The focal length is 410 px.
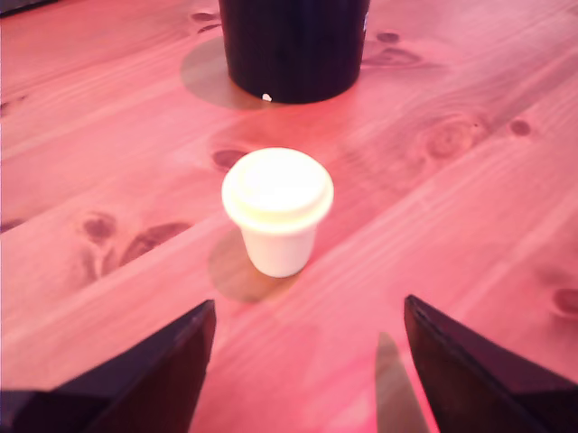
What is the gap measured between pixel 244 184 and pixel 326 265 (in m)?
0.05

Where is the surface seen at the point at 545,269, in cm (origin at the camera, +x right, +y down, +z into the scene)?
(10.1, 2.1, 16.3)

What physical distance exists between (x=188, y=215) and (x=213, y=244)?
20 millimetres

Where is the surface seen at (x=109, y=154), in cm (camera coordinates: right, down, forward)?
(-8.7, -3.1, 20.2)

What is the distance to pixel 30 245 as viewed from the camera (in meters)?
0.17

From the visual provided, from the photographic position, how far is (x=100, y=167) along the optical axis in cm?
19.6

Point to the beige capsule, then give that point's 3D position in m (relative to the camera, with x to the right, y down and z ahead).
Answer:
(277, 208), at (-0.003, -0.002, 0.127)

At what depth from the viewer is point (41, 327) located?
146 mm

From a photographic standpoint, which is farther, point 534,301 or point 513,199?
point 513,199

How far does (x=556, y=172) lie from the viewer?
0.20 meters

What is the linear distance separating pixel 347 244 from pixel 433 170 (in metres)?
0.06

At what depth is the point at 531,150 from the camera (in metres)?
0.21

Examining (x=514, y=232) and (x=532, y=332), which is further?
(x=514, y=232)

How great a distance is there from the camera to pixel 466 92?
237 millimetres

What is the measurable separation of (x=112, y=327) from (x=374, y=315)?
0.307ft

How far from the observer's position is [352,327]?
5.77 inches

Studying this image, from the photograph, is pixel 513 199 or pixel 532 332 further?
pixel 513 199

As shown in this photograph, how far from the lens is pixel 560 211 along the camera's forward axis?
0.18m
